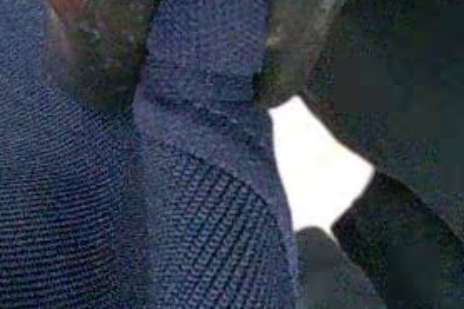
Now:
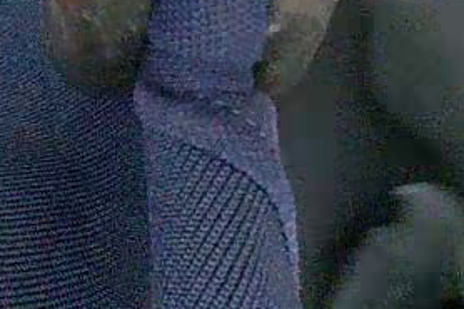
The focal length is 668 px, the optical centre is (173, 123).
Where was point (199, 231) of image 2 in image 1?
moved
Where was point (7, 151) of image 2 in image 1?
moved
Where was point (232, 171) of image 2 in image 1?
moved
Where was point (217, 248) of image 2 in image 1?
moved
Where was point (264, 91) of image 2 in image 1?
on the gripper
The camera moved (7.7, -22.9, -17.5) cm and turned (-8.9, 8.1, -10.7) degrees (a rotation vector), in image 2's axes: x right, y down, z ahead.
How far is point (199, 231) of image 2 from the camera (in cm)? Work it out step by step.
Match in image 1: it moved, so can't triangulate
Estimated depth ≈ 7.8 cm
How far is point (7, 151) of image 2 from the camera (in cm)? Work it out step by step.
Match in image 1: it moved, so can't triangulate
Estimated depth ≈ 9.8 cm
